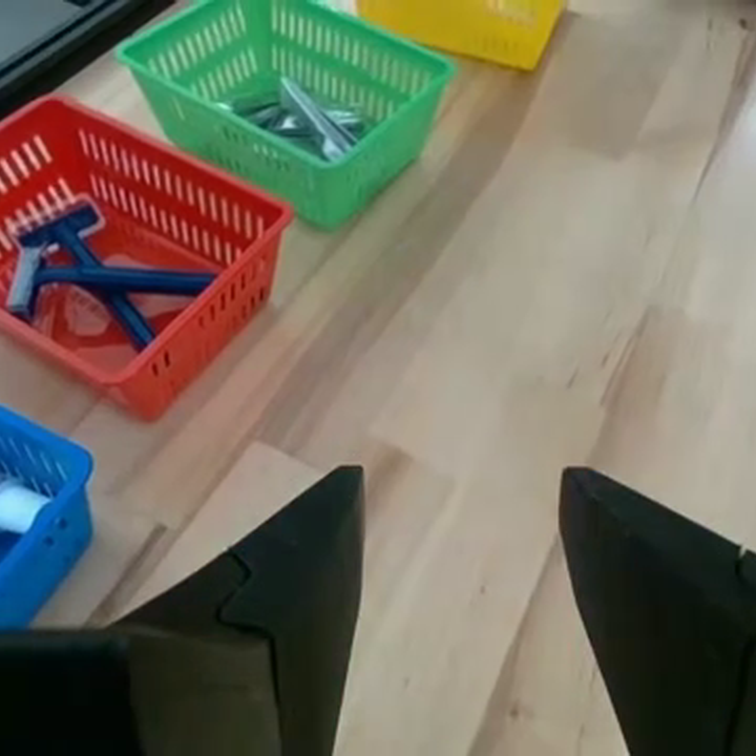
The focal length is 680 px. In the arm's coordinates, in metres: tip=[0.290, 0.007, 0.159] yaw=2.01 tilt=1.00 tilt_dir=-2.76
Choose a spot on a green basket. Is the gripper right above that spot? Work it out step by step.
Green basket: at (215, 55)
Going straight down, the gripper lands at: (395, 718)
Error right in the image ≈ -0.114 m
Error up in the image ≈ 0.351 m
Image right, in the arm's axes = (cos(yaw), sin(yaw)) = (cos(2.01), sin(2.01)) = (-0.425, 0.905)
Image up, in the arm's axes = (-sin(yaw), cos(yaw)) = (-0.905, -0.425)
Move = error right × image right + error up × image up = -0.114 × (-0.425, 0.905) + 0.351 × (-0.905, -0.425) = (-0.269, -0.252) m
Target = tip + move = (0.290, 0.007) + (-0.269, -0.252) = (0.021, -0.245) m
Distance to move = √((-0.269)² + (-0.252)²) = 0.369 m
Lined up (within 0.02 m)? 0.369 ≥ 0.02, so no
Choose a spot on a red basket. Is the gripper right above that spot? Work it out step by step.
Red basket: at (192, 221)
Going straight down, the gripper lands at: (395, 718)
Error right in the image ≈ -0.105 m
Error up in the image ≈ 0.216 m
Image right, in the arm's axes = (cos(yaw), sin(yaw)) = (cos(2.01), sin(2.01)) = (-0.425, 0.905)
Image up, in the arm's axes = (-sin(yaw), cos(yaw)) = (-0.905, -0.425)
Move = error right × image right + error up × image up = -0.105 × (-0.425, 0.905) + 0.216 × (-0.905, -0.425) = (-0.151, -0.187) m
Target = tip + move = (0.290, 0.007) + (-0.151, -0.187) = (0.139, -0.180) m
Distance to move = √((-0.151)² + (-0.187)²) = 0.240 m
Lined up (within 0.02 m)? 0.240 ≥ 0.02, so no
